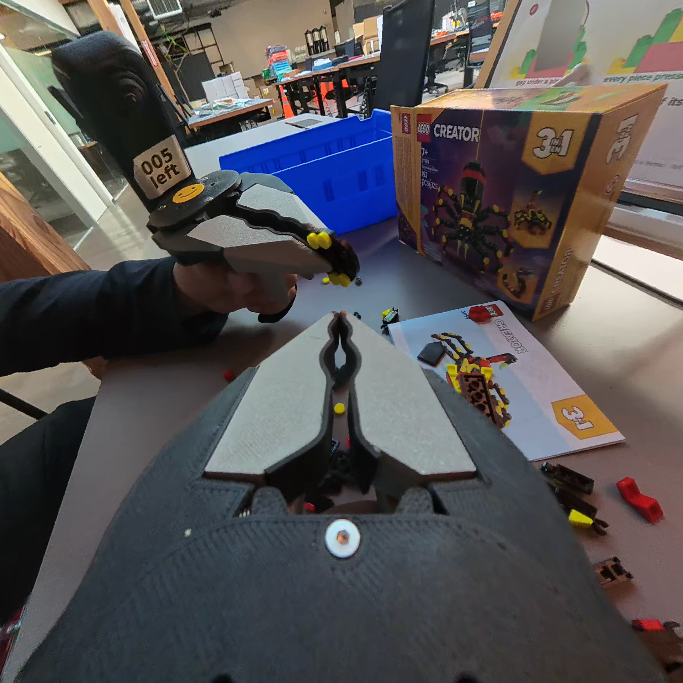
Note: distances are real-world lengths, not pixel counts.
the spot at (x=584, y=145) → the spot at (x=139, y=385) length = 38 cm
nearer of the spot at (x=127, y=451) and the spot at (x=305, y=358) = The spot at (x=305, y=358)
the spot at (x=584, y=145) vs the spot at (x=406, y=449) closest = The spot at (x=406, y=449)
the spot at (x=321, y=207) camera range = 38 cm
